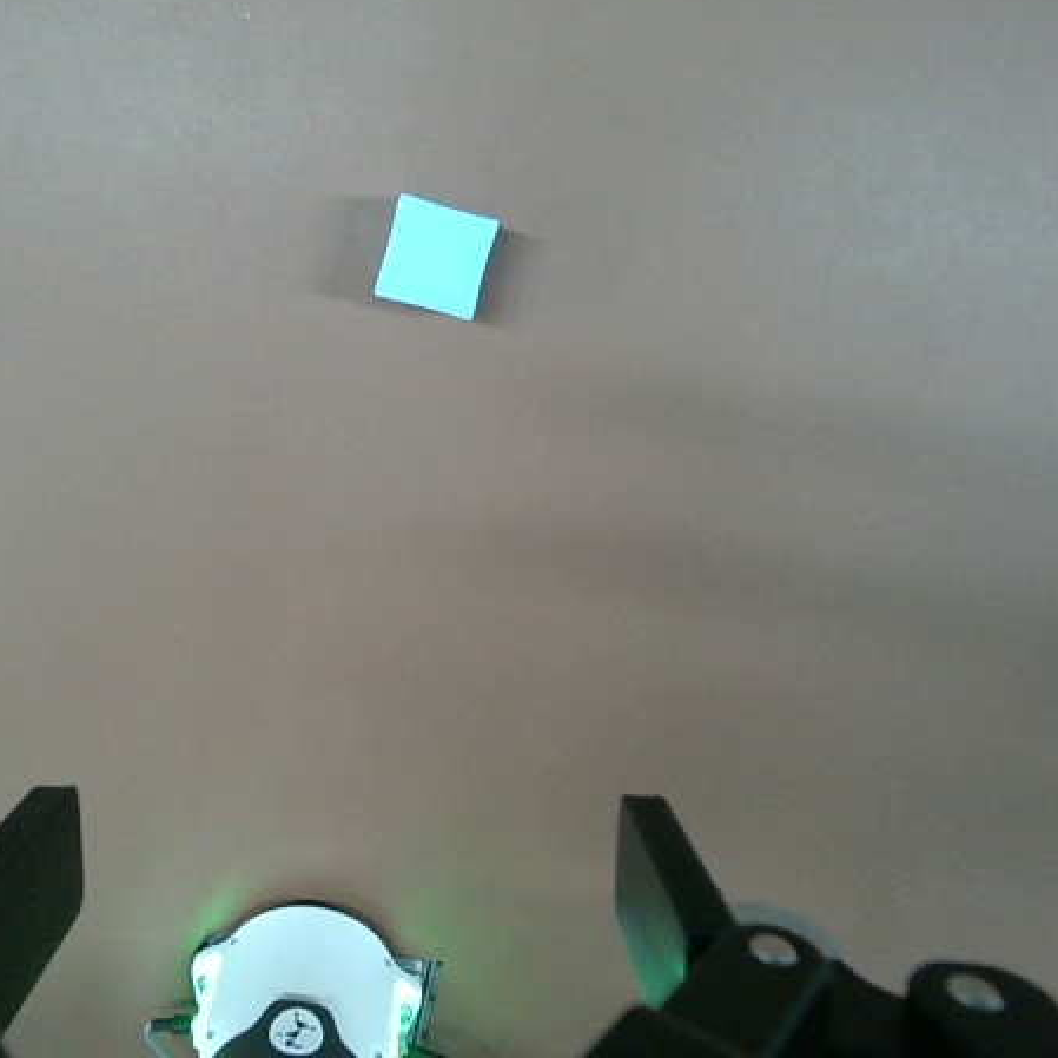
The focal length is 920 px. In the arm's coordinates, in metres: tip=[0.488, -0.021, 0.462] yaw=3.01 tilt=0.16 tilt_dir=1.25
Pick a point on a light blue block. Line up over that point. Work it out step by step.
Light blue block: pixel (434, 262)
Spot straight below the gripper: (413, 424)
Gap right in the picture ≈ 0.015 m
Gap up in the picture ≈ 0.105 m
Picture right, in the arm's axes = (cos(yaw), sin(yaw)) = (cos(3.01), sin(3.01)) = (-0.991, 0.131)
Picture up, in the arm's axes = (-sin(yaw), cos(yaw)) = (-0.131, -0.991)
Move = gap right × picture right + gap up × picture up = 0.015 × (-0.991, 0.131) + 0.105 × (-0.131, -0.991) = (-0.029, -0.102) m
Target = tip + move = (0.488, -0.021) + (-0.029, -0.102) = (0.459, -0.123) m
Distance to move = √((-0.029)² + (-0.102)²) = 0.106 m
Already lined up (within 0.02 m)? 0.106 ≥ 0.02, so no
